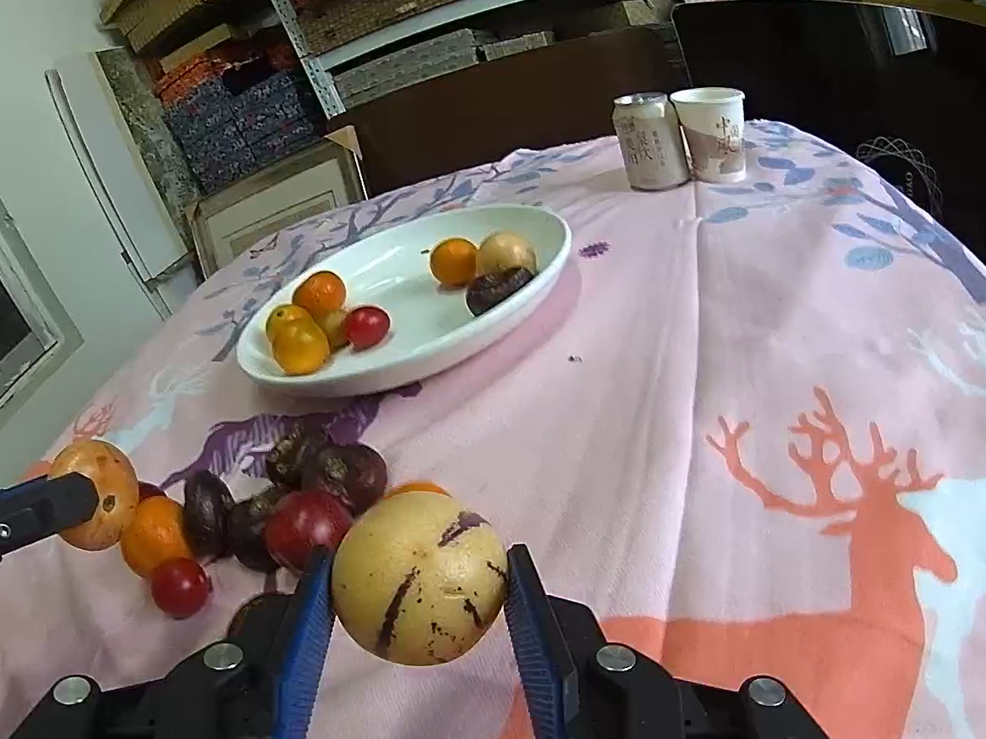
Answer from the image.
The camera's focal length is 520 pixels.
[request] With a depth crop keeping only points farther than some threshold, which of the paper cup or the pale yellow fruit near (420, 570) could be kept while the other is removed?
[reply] the paper cup
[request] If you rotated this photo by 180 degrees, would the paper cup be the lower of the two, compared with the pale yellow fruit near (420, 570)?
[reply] yes
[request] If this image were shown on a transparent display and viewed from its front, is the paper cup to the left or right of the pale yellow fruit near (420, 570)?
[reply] right
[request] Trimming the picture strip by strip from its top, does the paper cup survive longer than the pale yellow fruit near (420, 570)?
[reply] no
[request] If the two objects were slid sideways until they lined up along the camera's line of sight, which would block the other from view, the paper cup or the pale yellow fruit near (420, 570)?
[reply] the pale yellow fruit
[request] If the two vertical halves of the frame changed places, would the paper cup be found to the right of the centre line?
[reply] no
